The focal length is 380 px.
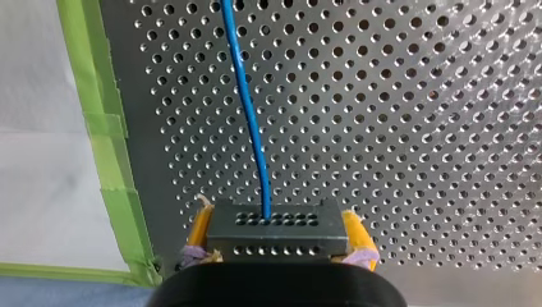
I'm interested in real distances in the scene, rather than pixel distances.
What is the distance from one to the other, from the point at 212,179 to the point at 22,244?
0.940 ft

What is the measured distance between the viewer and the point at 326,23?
12.13 inches

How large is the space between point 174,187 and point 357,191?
0.631 feet

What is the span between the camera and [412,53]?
0.313 metres

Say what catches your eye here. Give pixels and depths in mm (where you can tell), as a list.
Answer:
- green tape (109,146): 396 mm
- perforated table (414,128): 346 mm
- blue cable (247,96)
- dark connector (275,221)

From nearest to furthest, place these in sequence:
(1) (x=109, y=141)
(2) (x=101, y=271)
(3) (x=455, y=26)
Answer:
1. (3) (x=455, y=26)
2. (1) (x=109, y=141)
3. (2) (x=101, y=271)

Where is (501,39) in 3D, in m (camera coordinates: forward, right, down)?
(0.297, 0.177, -0.097)

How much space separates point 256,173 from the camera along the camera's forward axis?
394mm

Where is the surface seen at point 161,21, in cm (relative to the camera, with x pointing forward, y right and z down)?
(32.5, -9.3, -12.0)

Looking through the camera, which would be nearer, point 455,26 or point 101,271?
point 455,26

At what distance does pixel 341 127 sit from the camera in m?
0.351

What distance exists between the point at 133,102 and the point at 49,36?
0.300 feet

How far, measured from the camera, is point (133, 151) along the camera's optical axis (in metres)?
0.396

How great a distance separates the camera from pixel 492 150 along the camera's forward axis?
34.3 cm

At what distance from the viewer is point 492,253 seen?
39.7cm

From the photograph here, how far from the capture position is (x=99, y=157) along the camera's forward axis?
405mm

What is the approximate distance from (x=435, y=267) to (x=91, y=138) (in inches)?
15.20

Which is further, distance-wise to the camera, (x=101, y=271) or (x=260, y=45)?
(x=101, y=271)
